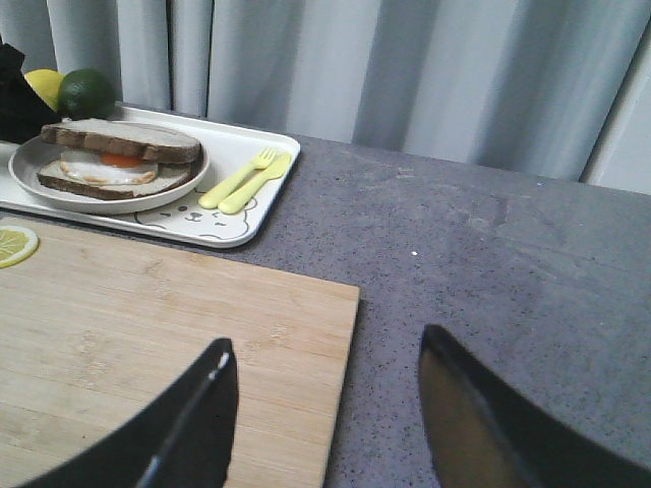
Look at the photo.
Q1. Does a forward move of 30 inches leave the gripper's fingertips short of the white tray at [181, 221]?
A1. No

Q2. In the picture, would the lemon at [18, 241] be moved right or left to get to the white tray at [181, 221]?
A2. Right

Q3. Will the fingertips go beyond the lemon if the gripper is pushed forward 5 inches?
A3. No

